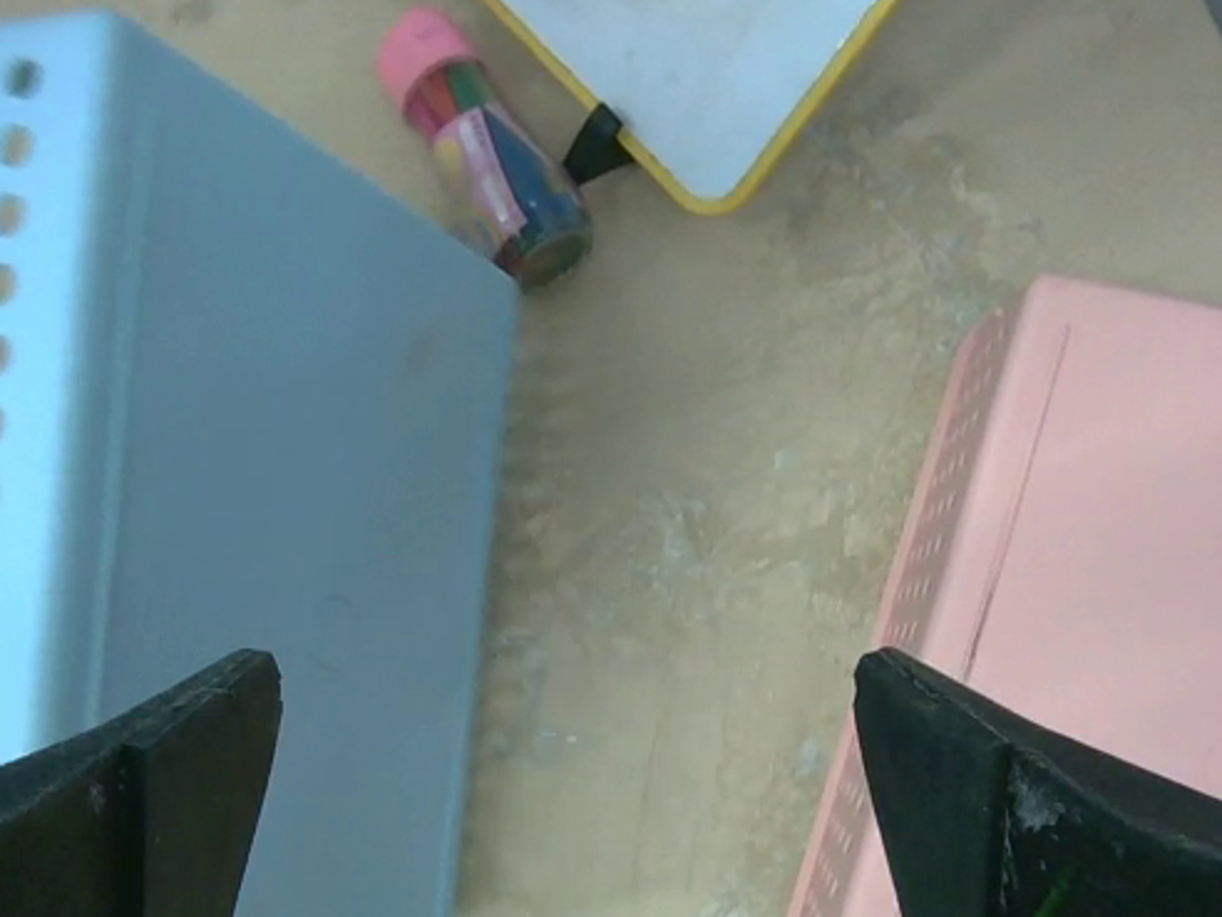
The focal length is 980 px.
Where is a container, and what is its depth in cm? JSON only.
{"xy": [520, 212], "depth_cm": 37.7}
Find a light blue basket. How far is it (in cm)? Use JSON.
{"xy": [140, 406], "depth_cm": 20.9}
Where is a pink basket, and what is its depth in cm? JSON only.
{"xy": [1121, 560], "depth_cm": 29.1}
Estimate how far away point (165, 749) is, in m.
0.109
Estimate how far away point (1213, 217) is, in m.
0.371
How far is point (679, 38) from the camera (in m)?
0.364
